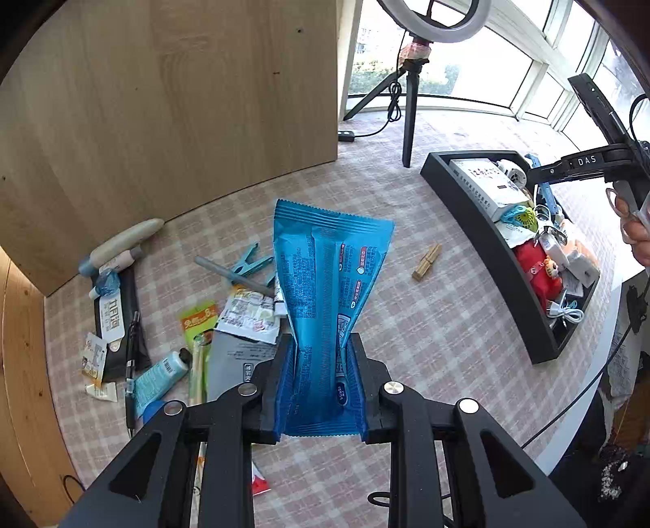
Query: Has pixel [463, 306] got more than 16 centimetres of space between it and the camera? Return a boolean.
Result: True
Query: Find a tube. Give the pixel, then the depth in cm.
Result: [161, 376], 21 centimetres
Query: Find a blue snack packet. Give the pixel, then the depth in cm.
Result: [325, 276], 12 centimetres
